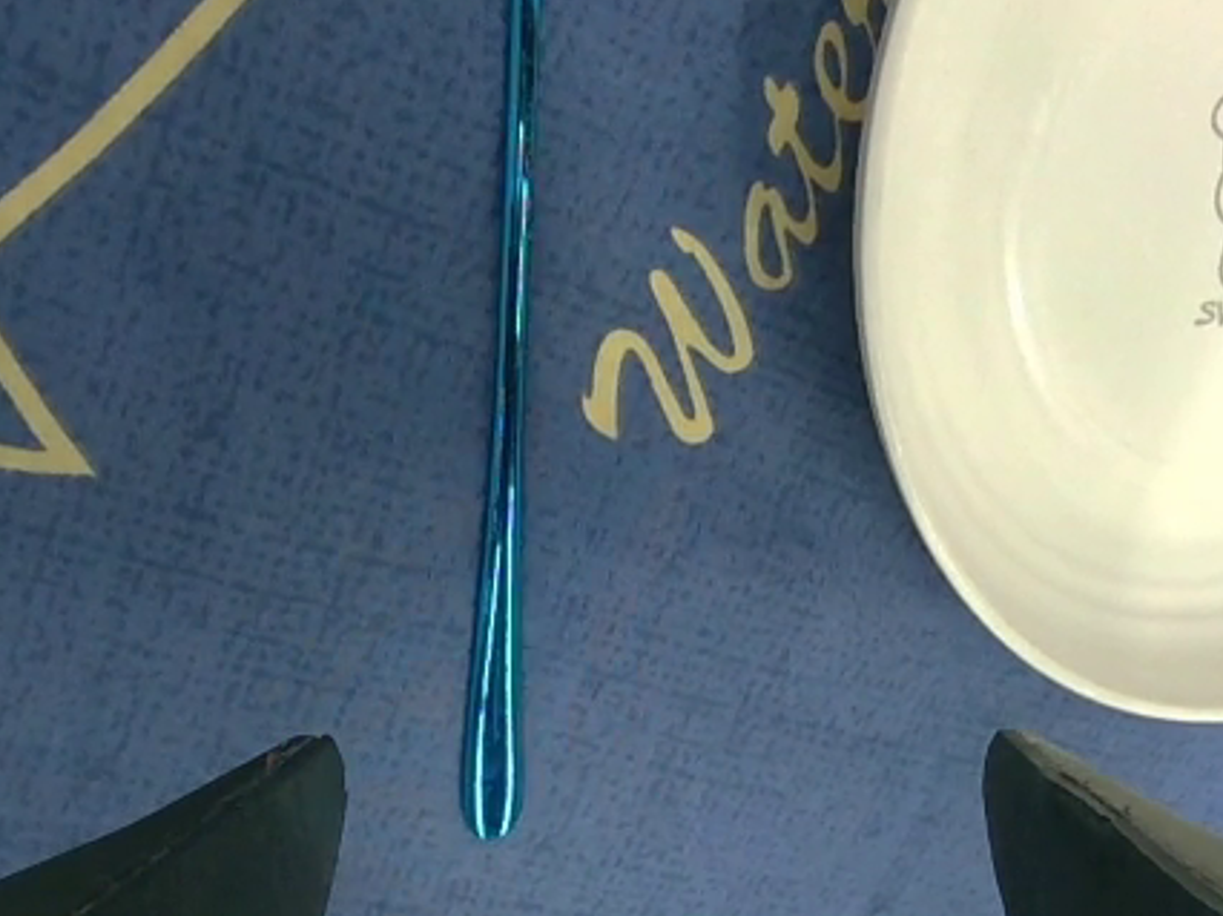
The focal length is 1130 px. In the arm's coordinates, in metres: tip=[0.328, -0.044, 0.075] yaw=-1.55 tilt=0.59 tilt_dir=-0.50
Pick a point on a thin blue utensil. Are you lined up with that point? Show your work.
Thin blue utensil: pixel (495, 702)
Going straight down, the gripper lands at: (563, 618)
Error right in the image ≈ -0.012 m
Error up in the image ≈ -0.015 m
Image right, in the arm's axes = (cos(yaw), sin(yaw)) = (cos(-1.55), sin(-1.55)) = (0.021, -1.000)
Image up, in the arm's axes = (-sin(yaw), cos(yaw)) = (1.000, 0.021)
Move = error right × image right + error up × image up = -0.012 × (0.021, -1.000) + (-0.015) × (1.000, 0.021) = (-0.015, 0.012) m
Target = tip + move = (0.328, -0.044) + (-0.015, 0.012) = (0.313, -0.032) m
Distance to move = √((-0.015)² + 0.012²) = 0.019 m
Lined up (within 0.02 m)? 0.019 < 0.02, so yes
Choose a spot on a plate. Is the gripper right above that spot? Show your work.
Plate: pixel (1207, 219)
Going straight down, the gripper lands at: (563, 618)
Error right in the image ≈ 0.120 m
Error up in the image ≈ 0.066 m
Image right, in the arm's axes = (cos(yaw), sin(yaw)) = (cos(-1.55), sin(-1.55)) = (0.021, -1.000)
Image up, in the arm's axes = (-sin(yaw), cos(yaw)) = (1.000, 0.021)
Move = error right × image right + error up × image up = 0.120 × (0.021, -1.000) + 0.066 × (1.000, 0.021) = (0.069, -0.119) m
Target = tip + move = (0.328, -0.044) + (0.069, -0.119) = (0.397, -0.163) m
Distance to move = √(0.069² + (-0.119)²) = 0.138 m
Lined up (within 0.02 m)? 0.138 ≥ 0.02, so no
